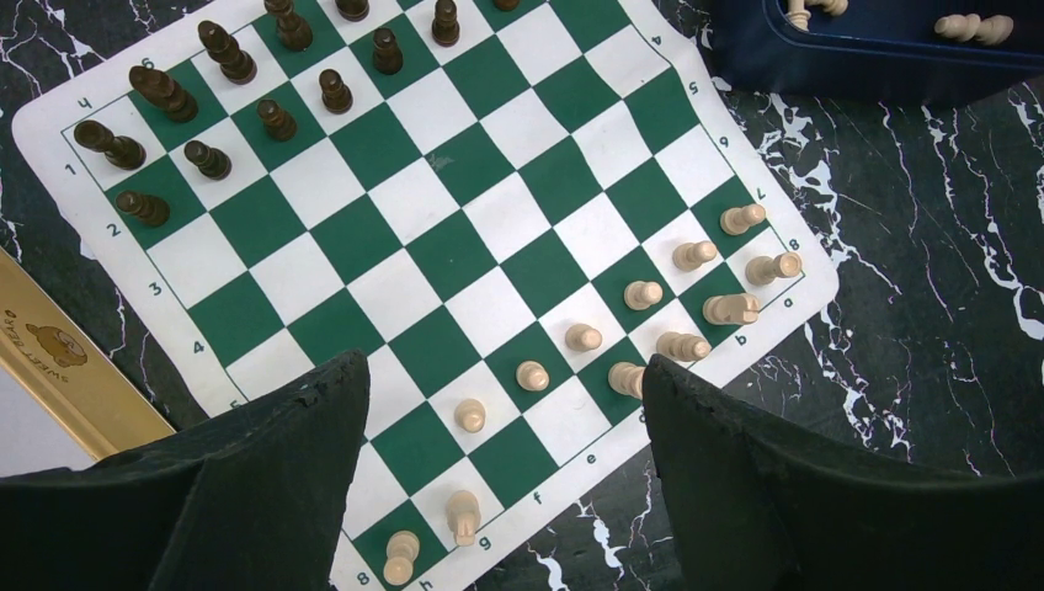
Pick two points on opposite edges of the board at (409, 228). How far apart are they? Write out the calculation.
Real size ≈ 33.5 cm
Edge pixels: (189, 387), (678, 34)
Size in the image = sqrt((678 - 189)^2 + (387 - 34)^2) = 603 px
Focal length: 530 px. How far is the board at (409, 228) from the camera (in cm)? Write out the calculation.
Distance from the camera = focal length * real size / size in the image = 530 * 33.5 / 603 = 29.4 cm
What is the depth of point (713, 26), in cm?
31.5
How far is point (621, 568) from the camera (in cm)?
29.5
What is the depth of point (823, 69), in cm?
29.1
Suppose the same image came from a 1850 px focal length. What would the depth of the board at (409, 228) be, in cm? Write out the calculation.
Distance from the camera = focal length * real size / size in the image = 1850 * 33.5 / 603 = 102.8 cm
